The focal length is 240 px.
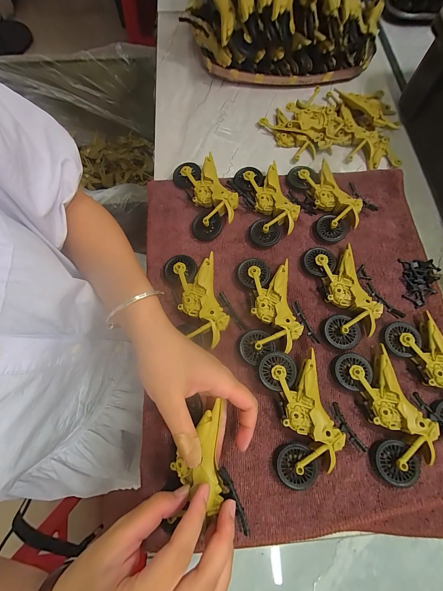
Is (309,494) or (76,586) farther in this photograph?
(309,494)

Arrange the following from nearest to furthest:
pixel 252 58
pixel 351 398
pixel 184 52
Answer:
1. pixel 351 398
2. pixel 252 58
3. pixel 184 52

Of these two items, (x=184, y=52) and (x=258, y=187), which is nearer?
(x=258, y=187)

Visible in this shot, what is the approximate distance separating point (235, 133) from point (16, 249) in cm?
33.1

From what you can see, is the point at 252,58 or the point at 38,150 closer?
the point at 38,150

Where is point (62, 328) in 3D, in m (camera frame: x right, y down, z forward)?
(-0.142, 0.029, 0.218)

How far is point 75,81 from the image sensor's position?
602 mm

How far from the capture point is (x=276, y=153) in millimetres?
357

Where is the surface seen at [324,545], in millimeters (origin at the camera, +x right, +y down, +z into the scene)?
(91, 221, 218)

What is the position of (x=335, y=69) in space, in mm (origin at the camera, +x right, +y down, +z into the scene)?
(179, -353, 381)

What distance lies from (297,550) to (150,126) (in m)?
0.919

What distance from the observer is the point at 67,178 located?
0.229m

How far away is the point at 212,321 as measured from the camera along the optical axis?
25.2 centimetres

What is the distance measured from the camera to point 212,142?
14.26 inches

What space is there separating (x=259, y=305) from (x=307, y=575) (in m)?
0.237

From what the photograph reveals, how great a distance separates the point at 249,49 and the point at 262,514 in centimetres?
55.1

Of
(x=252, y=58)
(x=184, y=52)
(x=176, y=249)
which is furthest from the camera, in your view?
(x=184, y=52)

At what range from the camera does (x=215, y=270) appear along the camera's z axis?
0.958ft

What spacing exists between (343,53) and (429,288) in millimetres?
374

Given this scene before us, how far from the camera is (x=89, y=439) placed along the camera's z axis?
0.306 metres

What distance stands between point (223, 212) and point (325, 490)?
0.306m

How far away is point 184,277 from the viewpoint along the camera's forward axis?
0.899ft

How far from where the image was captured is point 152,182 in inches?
12.85
